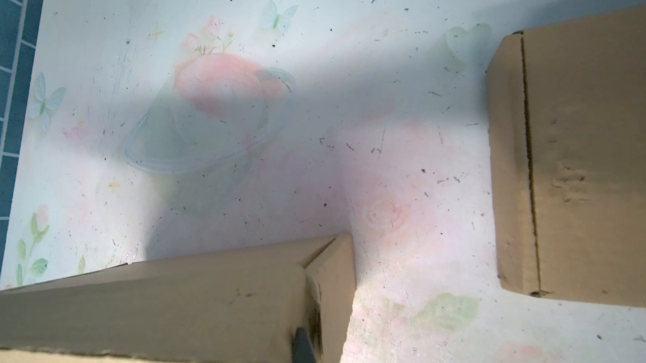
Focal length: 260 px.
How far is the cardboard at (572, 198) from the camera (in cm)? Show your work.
Physical size ≈ 16.1 cm
Opposite edges: (572, 20), (572, 300)
Size in the image = 300 − 20 = 280 px
Distance = focal length × physical size / size in the image = 260 × 16.1 / 280 = 14.9 cm
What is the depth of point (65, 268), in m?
0.434
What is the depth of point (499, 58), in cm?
18.9
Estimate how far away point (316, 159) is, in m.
0.279
